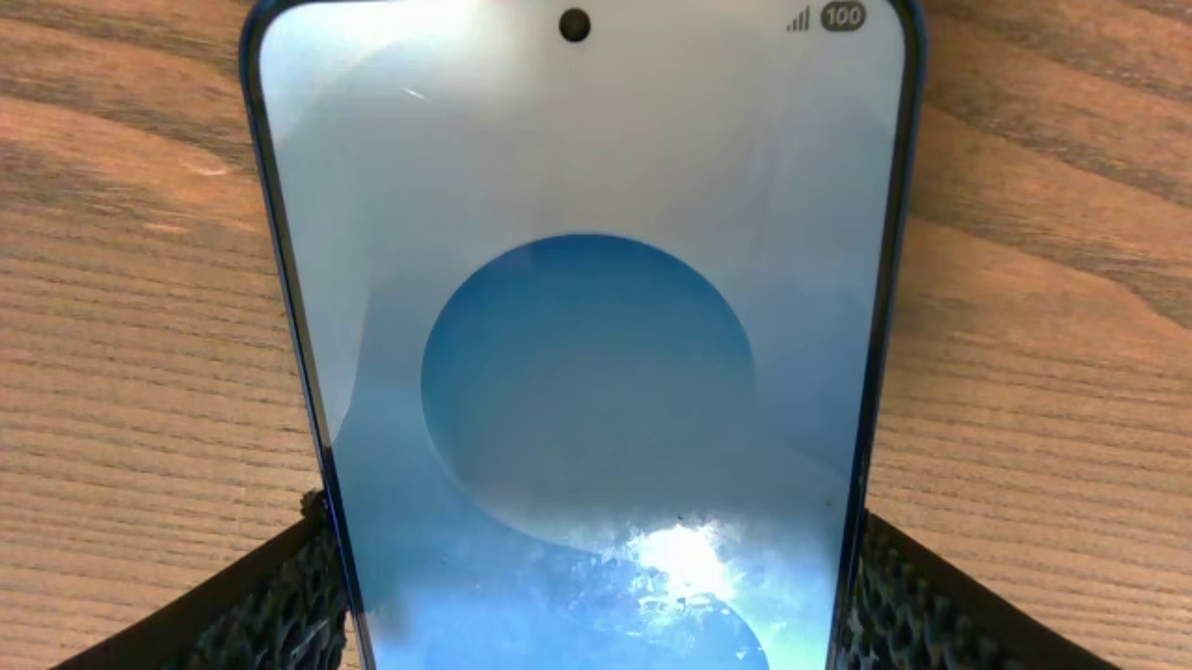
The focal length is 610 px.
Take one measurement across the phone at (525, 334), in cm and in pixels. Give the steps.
True size ≈ 7.4 cm
Edge pixels: (295, 334), (885, 334)
Apparent size = 885 - 295 = 590 px
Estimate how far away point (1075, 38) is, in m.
0.091
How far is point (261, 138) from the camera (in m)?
0.069
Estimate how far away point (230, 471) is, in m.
0.111
